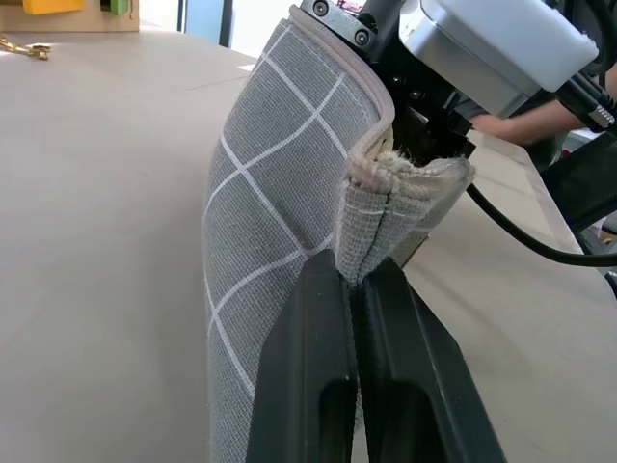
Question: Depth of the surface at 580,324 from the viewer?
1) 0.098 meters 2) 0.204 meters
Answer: 2

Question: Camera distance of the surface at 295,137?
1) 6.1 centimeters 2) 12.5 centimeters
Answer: 2

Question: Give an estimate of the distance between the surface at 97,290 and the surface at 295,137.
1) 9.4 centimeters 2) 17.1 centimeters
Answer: 1

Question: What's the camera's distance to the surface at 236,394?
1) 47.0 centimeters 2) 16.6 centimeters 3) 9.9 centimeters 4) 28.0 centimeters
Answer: 3

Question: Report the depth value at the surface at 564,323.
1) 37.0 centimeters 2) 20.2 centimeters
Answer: 2

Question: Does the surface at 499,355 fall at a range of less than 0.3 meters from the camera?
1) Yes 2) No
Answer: 1

